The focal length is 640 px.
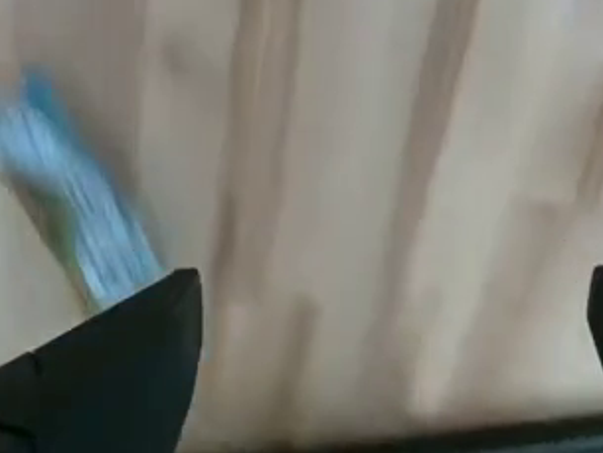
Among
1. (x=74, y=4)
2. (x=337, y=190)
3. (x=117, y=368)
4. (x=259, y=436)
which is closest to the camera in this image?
(x=117, y=368)

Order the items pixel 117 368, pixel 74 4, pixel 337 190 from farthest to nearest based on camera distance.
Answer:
pixel 337 190 → pixel 74 4 → pixel 117 368

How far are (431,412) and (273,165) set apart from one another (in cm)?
19.3

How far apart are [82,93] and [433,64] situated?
14.1 cm

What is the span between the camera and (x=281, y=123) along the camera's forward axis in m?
0.265

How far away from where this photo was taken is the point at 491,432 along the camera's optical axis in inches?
15.80

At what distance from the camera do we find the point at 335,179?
0.284m

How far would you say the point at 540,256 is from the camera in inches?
13.28

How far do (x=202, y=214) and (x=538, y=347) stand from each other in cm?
22.0

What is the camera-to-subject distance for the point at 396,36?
25.7cm

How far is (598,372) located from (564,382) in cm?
2.5

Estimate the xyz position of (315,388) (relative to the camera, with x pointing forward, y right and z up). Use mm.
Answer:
(344, 8, -85)

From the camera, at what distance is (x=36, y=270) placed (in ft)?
0.891

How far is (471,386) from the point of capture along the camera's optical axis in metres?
0.375

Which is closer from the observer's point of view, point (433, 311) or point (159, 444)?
point (159, 444)

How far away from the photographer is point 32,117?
24.0cm

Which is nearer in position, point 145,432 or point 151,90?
point 145,432

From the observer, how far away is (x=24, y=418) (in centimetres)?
6.3

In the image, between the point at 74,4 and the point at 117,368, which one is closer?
the point at 117,368

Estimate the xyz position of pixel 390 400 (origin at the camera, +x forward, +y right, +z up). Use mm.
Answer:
(363, 51, -98)

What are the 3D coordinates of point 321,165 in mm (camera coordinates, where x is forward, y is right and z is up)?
(278, 9, 27)

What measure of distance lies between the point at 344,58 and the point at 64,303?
0.157 m

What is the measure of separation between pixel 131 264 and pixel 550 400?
0.282 m
